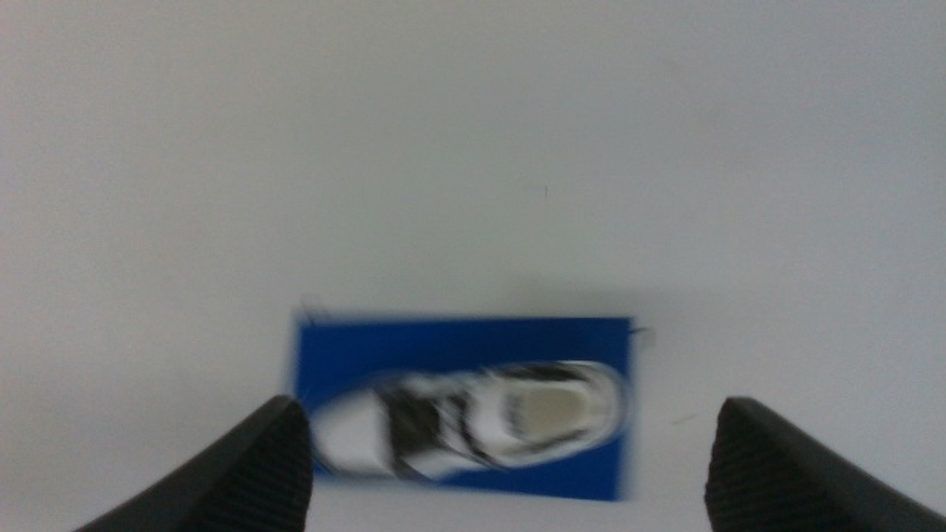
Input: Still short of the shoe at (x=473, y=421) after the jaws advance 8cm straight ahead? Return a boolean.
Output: True
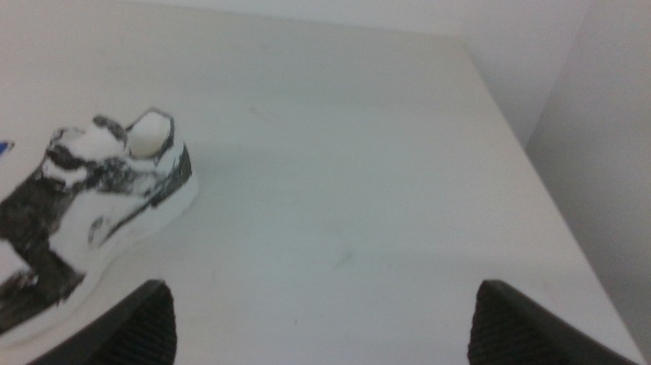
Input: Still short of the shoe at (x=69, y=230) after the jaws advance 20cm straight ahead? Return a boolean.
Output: False
